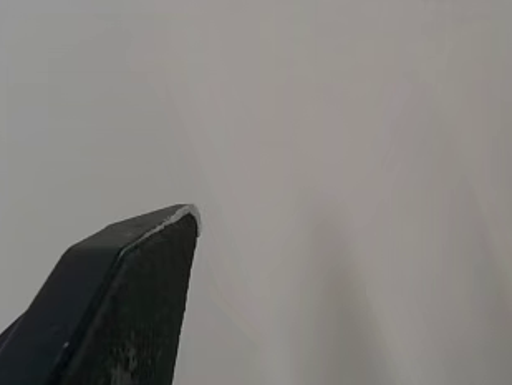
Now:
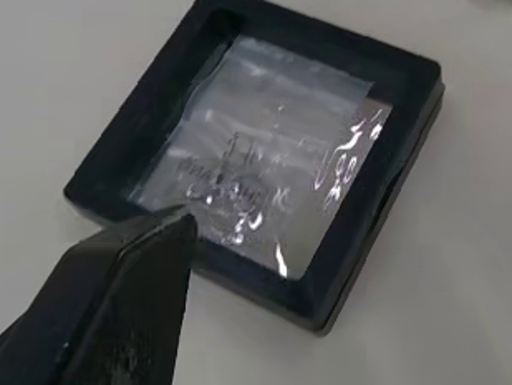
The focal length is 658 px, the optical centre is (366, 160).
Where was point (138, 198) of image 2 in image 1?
out of view
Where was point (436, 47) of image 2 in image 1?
out of view
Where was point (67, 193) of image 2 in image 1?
out of view
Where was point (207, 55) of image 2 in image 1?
out of view
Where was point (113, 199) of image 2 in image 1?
out of view
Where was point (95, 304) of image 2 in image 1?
on the gripper
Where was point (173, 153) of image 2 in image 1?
out of view
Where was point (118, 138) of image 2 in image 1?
out of view
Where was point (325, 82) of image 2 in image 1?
out of view
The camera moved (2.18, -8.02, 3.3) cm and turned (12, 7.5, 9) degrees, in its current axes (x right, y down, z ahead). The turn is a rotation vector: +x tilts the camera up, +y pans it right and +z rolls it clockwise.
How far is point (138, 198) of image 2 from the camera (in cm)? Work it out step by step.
Match in image 1: out of view, so can't triangulate
Estimated depth: about 16.2 cm
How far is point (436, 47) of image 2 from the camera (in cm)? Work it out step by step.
Match in image 1: out of view, so can't triangulate
Estimated depth: about 18.1 cm
